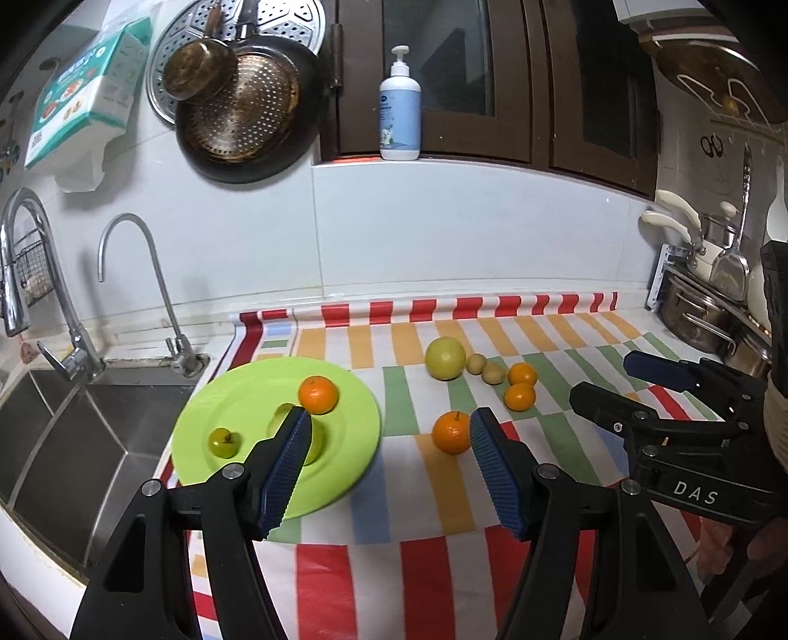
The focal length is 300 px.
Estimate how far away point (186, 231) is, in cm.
37.7
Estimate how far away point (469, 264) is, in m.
0.46
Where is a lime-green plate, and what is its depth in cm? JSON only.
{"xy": [242, 400], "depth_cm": 31.4}
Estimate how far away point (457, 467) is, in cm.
25.2
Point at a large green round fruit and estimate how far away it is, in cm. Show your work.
Position in the image: (444, 358)
Edge pixels: (445, 336), (445, 380)
Apparent size = 380 - 336 = 44 px
Actual size ≈ 5.1 cm
Distance from the camera = focal length · actual size / apparent size = 300 · 5.1 / 44 = 34.8 cm
